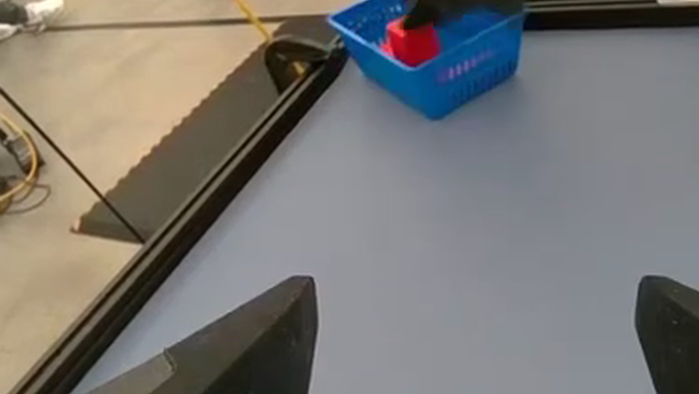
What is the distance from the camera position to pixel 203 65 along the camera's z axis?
2.869 metres

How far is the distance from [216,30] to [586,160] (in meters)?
2.996

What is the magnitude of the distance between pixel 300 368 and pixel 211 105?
2.525 meters

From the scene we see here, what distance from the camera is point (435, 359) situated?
311mm

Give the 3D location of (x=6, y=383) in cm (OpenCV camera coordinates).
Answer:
(-89.1, 49.2, 168.3)

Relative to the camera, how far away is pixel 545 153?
0.403 meters

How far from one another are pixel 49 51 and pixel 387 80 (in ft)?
12.096

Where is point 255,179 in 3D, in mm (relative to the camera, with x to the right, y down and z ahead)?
(-72, -14, 492)

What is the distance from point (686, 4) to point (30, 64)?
379.4 cm

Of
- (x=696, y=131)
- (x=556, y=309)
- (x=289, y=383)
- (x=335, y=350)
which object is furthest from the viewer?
(x=696, y=131)

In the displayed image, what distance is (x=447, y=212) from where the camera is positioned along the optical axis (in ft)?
1.286

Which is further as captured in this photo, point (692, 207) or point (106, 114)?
point (106, 114)

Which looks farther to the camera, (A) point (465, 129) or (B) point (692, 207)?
(A) point (465, 129)

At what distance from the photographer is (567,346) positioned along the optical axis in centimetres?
28.9

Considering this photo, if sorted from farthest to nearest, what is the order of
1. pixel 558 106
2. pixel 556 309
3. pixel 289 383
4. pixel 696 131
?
pixel 558 106
pixel 696 131
pixel 556 309
pixel 289 383

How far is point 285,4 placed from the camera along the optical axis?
315.3 cm

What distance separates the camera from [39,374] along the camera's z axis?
0.374 meters

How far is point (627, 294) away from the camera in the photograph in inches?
11.79

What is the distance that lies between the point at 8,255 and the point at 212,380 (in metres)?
2.375

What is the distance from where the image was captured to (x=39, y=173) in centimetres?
255.8

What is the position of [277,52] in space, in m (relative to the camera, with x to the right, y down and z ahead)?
(-0.066, -0.138, 0.593)

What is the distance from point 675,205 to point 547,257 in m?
0.083

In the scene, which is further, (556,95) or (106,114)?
(106,114)
